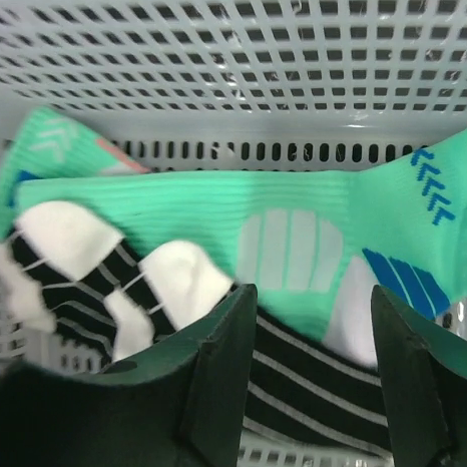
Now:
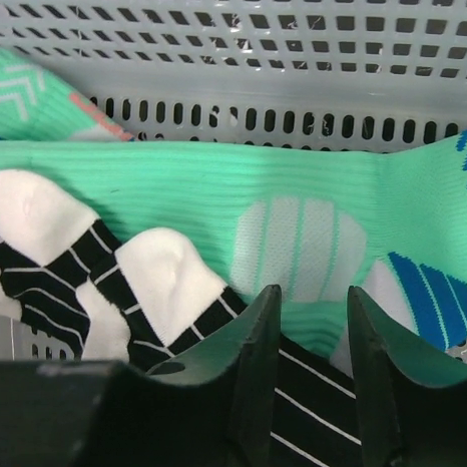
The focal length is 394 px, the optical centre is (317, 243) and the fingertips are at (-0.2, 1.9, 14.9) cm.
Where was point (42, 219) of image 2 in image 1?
[76, 241]
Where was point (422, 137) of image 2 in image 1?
[384, 157]
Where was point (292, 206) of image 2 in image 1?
[282, 217]
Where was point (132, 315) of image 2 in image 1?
[156, 313]
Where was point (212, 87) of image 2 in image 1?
[212, 127]
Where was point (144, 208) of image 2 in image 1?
[161, 227]
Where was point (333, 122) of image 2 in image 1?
[312, 150]
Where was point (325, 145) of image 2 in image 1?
[306, 168]
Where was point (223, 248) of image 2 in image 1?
[228, 253]
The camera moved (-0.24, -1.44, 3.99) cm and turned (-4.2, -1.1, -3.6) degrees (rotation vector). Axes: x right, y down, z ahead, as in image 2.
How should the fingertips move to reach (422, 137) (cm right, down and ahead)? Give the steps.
Match in image 1: (384, 157)
Lens distortion: small
Without the rotation = (384, 157) rotated by (4.2, 1.1, 3.6) degrees = (399, 131)
Disparity in x = 399 - 422 = -23 px
Pixels from centre = 399 - 317 = 82 px
Depth = (focal length · move right - pixels from centre · move ahead) / disparity = (394 · (-0.24) - 82 · 3.99) / (-23) = (-94.56 - 327.18) / (-23) = -421.74 / (-23) = 18.3 cm
Right of the camera = (x - centre x) · depth / focal length = (422 - 317) · 18.3 / 394 = 4.9 cm
Down from the camera = (y - centre y) · depth / focal length = (137 - 243) · 18.3 / 394 = -4.9 cm
Offset = (right, down, depth) - fingertips = (4.9, -4.9, 18.3) - (-0.2, 1.9, 14.9) = (5.1, -6.8, 3.4) cm
Is that point where the fingertips would close? no
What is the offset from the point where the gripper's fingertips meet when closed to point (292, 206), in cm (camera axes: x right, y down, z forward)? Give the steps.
Match in image 1: (282, 217)
Lens distortion: small
Without the rotation = (282, 217) rotated by (4.2, 1.1, 3.6) degrees = (292, 186)
Disparity in y = 186 - 206 = -20 px
Pixels from centre = 186 - 243 = -57 px
Depth = (focal length · move down - pixels from centre · move ahead) / disparity = (394 · (-1.44) - (-57) · 3.99) / (-20) = (-567.36 - (-227.43)) / (-20) = -339.93 / (-20) = 17.0 cm
Right of the camera = (x - centre x) · depth / focal length = (292 - 317) · 17.0 / 394 = -1.1 cm
Down from the camera = (y - centre y) · depth / focal length = (206 - 243) · 17.0 / 394 = -1.6 cm
Offset = (right, down, depth) - fingertips = (-1.1, -1.6, 17.0) - (-0.2, 1.9, 14.9) = (-0.9, -3.5, 2.1) cm
Is that point where the fingertips would close? no
